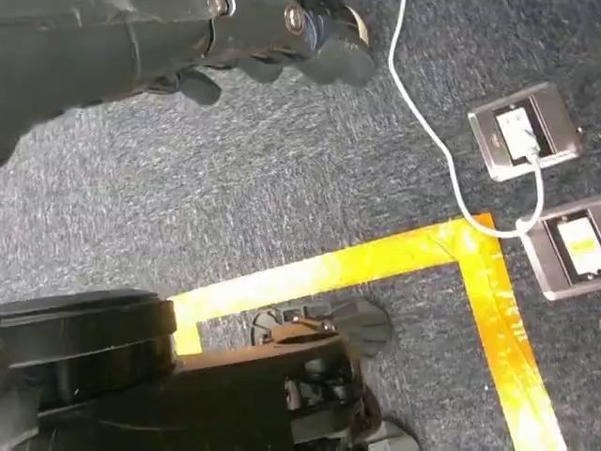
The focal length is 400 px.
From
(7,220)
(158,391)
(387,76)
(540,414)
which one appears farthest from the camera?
(7,220)

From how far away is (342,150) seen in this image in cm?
67.9

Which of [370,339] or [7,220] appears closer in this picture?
[370,339]

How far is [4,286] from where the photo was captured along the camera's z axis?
3.273 ft

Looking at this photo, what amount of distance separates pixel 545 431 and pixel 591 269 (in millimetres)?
222

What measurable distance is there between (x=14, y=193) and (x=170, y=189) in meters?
0.52

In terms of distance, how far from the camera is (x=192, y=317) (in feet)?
2.52

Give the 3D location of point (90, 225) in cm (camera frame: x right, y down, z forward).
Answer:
(-47.8, 0.1, 89.2)

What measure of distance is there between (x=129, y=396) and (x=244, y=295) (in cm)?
56.8

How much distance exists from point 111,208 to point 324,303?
0.53 meters

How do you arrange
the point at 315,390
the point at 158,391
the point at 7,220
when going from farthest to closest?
1. the point at 7,220
2. the point at 315,390
3. the point at 158,391

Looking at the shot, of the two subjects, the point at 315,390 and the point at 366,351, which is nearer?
the point at 315,390

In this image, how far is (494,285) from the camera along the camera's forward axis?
57.3 cm

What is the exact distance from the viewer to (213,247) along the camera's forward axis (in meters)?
0.76

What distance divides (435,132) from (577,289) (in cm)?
28.8

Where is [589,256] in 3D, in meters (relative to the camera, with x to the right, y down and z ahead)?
(0.377, 0.040, 0.536)

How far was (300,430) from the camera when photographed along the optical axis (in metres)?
0.22

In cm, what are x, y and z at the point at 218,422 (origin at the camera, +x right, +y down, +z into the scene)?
(-3.8, 9.1, 18.3)

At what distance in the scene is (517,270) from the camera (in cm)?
56.4

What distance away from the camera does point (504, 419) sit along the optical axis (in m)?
0.56

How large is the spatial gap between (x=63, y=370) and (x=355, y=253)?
53.3cm

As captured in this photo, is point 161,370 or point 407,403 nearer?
point 161,370

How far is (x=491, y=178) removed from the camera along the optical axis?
589 millimetres
